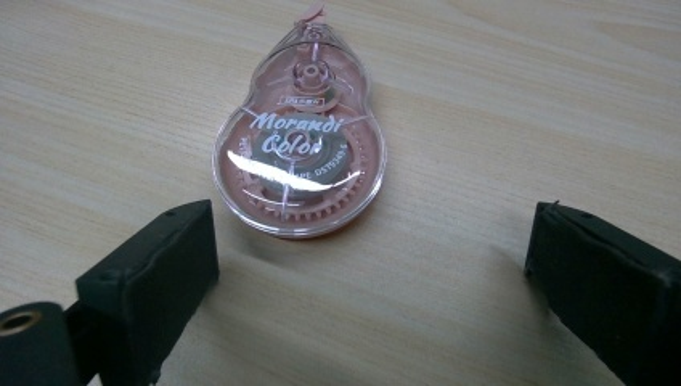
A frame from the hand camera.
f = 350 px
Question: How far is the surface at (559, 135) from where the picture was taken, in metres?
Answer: I'd estimate 0.125 metres.

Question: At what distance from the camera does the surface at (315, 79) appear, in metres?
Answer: 0.115 metres.

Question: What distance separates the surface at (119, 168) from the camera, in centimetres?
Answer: The camera is 12.1 centimetres from the surface at (119, 168).

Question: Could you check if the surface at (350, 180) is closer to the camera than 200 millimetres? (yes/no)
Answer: Yes.

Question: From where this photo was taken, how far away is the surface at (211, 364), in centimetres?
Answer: Roughly 9.1 centimetres.

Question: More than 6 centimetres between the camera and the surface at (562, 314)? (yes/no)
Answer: Yes.

